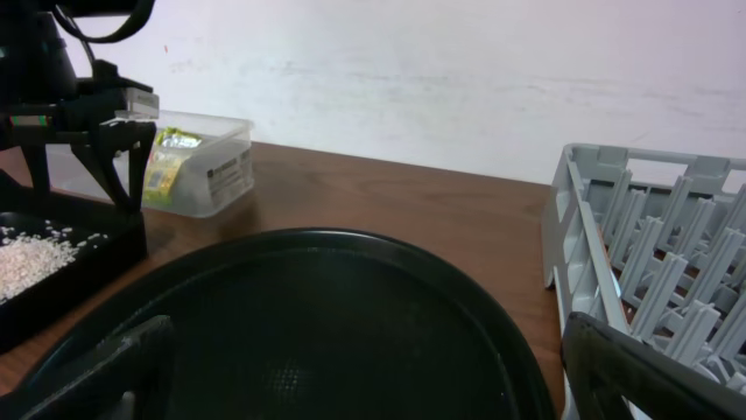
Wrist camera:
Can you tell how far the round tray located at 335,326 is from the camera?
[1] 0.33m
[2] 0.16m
1
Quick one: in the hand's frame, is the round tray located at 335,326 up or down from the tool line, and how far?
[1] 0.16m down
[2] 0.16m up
1
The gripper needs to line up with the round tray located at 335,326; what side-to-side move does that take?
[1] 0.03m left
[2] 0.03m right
1
